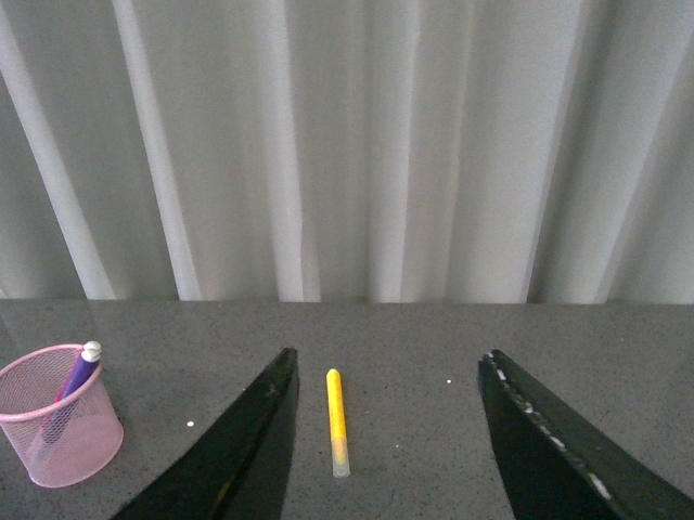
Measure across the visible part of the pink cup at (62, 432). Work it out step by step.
Real size ≈ 12.4 cm
Edge pixels: (36, 351), (79, 481)
Apparent size = √((79 - 36)² + (481 - 351)²) = 137 px
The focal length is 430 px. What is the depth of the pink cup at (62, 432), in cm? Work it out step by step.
Distance = focal length · real size / apparent size = 430 · 12.4 / 137 = 38.9 cm
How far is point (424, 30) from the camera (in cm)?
47.3
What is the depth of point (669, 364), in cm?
52.2
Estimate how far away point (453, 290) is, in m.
0.68
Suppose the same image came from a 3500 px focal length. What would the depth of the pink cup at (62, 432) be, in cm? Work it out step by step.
Distance = focal length · real size / apparent size = 3500 · 12.4 / 137 = 316.8 cm
